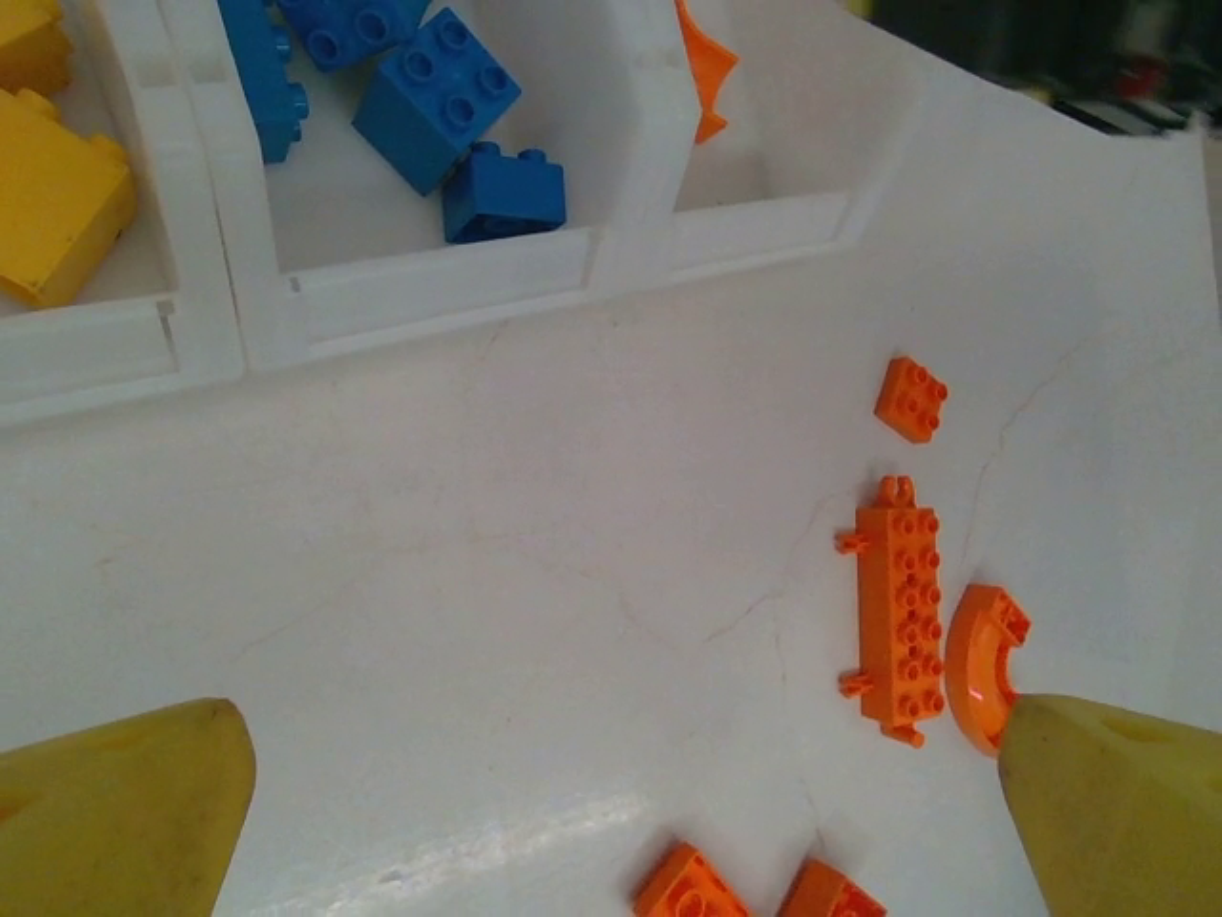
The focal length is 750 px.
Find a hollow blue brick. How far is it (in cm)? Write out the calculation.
Position in the image: (440, 90)
Edges: (380, 153), (484, 49)
Span in pixels = sqrt((484 - 380)**2 + (153 - 49)**2) = 147 px
True span ~ 4.6 cm
Depth = focal length * true span / span in pixels = 750 * 4.6 / 147 = 23.5 cm
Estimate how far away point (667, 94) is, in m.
0.21
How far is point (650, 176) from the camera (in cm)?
22.3
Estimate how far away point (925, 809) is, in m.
0.36
